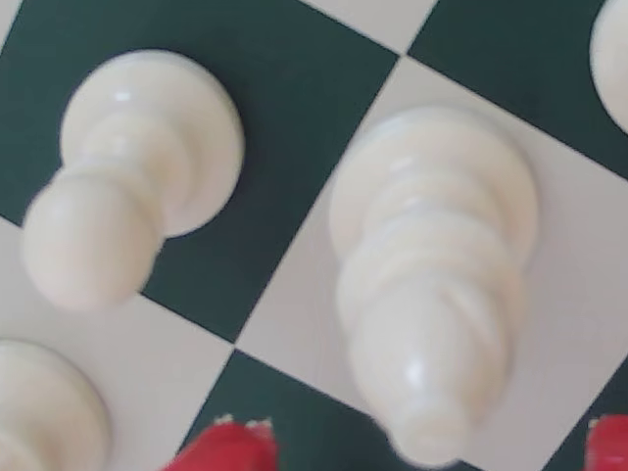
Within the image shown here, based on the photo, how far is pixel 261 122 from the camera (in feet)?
0.394

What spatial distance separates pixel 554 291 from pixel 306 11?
0.127 feet

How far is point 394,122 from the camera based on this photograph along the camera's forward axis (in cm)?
11.8

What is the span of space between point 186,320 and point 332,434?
21 mm

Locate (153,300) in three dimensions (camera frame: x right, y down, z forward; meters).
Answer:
(-0.017, 0.007, 0.129)

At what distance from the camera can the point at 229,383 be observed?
132 mm

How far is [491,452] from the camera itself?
13.3 cm

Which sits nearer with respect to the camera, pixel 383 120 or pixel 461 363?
pixel 461 363

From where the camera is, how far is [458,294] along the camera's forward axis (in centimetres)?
9.4

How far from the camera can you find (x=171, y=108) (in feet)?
0.373

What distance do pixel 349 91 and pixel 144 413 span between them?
0.045 m

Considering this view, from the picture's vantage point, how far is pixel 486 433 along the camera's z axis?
13.1 centimetres

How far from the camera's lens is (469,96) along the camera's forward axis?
0.117 meters

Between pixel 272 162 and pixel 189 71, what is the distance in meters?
0.013

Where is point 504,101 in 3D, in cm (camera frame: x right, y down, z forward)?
(1.8, -1.3, 11.7)

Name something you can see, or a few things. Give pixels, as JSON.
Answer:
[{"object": "bishop", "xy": [426, 284]}]
